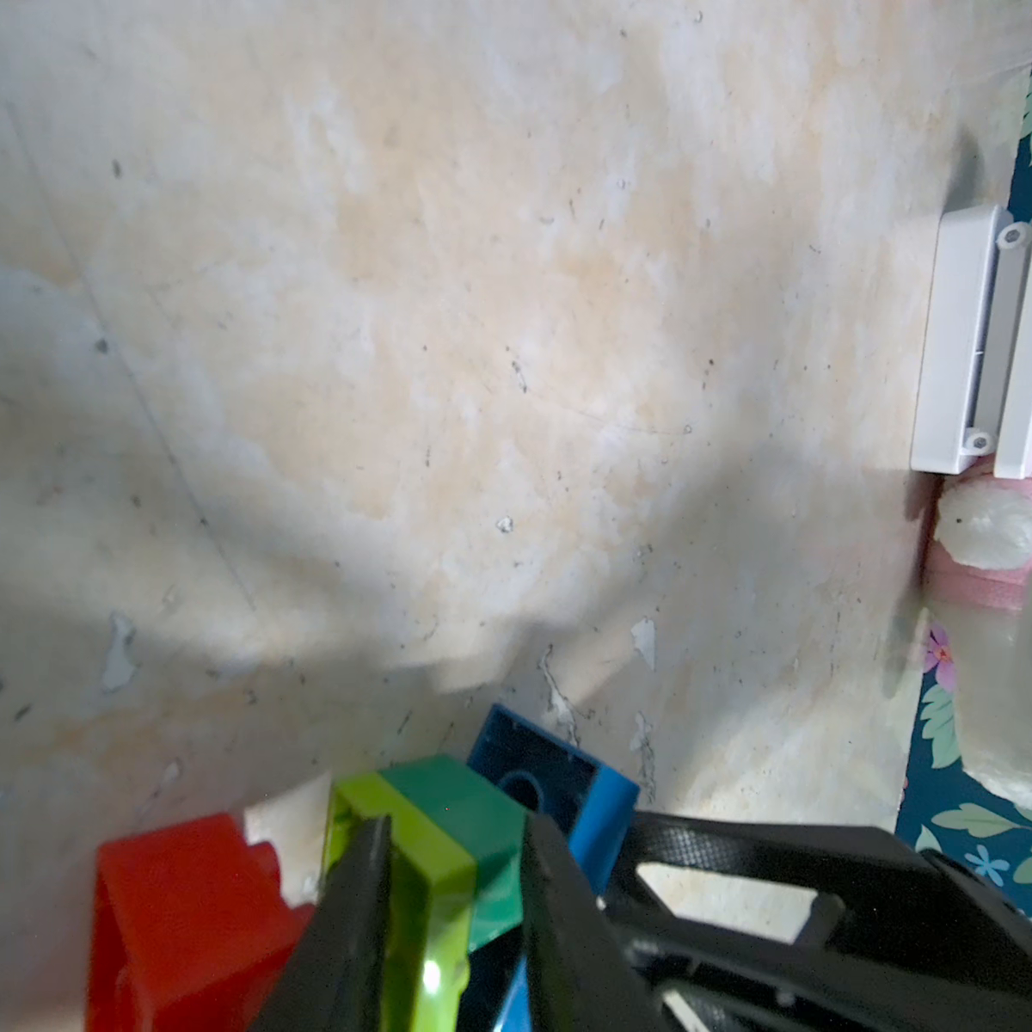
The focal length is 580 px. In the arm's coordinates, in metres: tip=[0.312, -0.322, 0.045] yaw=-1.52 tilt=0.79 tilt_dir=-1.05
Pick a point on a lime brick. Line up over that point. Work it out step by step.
Lime brick: pixel (428, 850)
Spot straight below the gripper: (462, 845)
Gap right in the image ≈ -0.005 m
Gap up in the image ≈ 0.001 m
Image right, in the arm's axes = (cos(yaw), sin(yaw)) = (cos(-1.52), sin(-1.52)) = (0.051, -0.999)
Image up, in the arm's axes = (-sin(yaw), cos(yaw)) = (0.999, 0.051)
Move = gap right × image right + gap up × image up = -0.005 × (0.051, -0.999) + 0.001 × (0.999, 0.051) = (0.001, 0.005) m
New position = tip + move = (0.312, -0.322) + (0.001, 0.005) = (0.313, -0.317) m
Distance to move = √(0.001² + 0.005²) = 0.005 m
Lined up already (within 0.02 m)? 0.005 < 0.02, so yes
